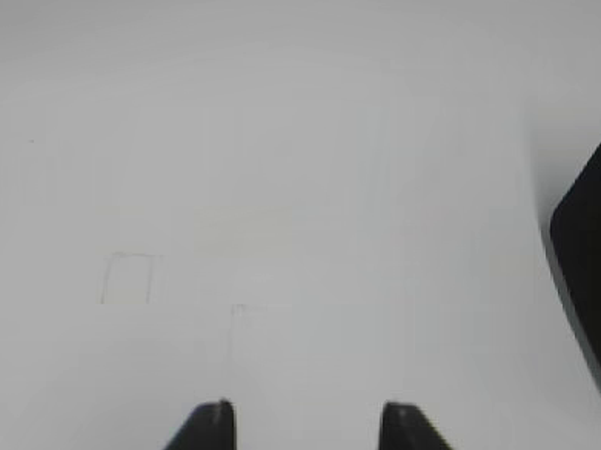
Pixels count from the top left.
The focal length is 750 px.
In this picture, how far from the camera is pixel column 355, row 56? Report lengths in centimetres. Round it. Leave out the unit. 62
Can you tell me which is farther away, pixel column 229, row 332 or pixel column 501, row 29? pixel column 501, row 29
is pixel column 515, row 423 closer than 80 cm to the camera Yes.
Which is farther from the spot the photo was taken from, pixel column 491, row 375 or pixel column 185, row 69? pixel column 185, row 69
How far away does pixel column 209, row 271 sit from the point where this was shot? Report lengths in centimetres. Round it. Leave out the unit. 45
